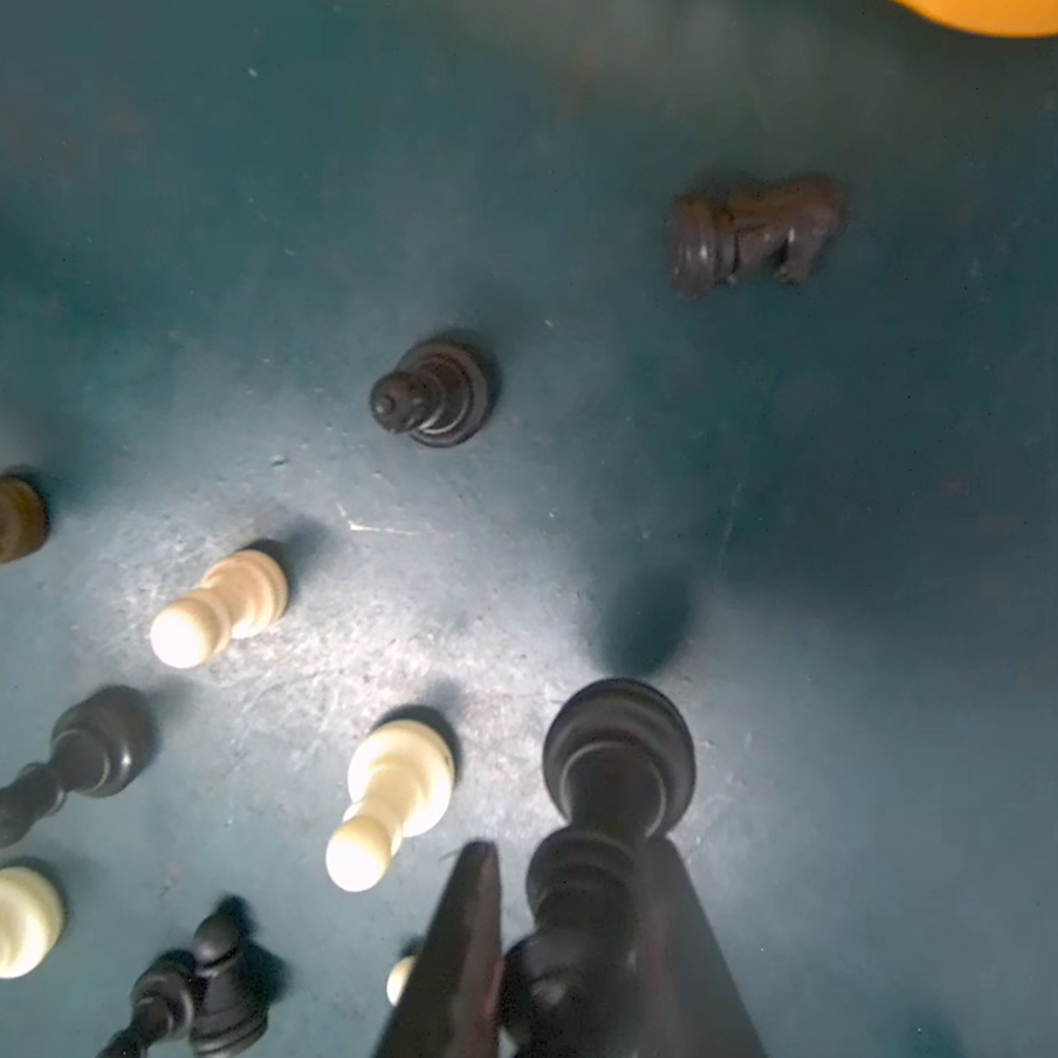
Would the claim 'the cream pawn at (402, 763) sits to the left of the white pawn at (11, 909) from the camera's view' be accurate? Answer: no
If a scanner read the photo column by column starting from the right, which would it reach first: the cream pawn at (402, 763) or the white pawn at (11, 909)? Answer: the cream pawn
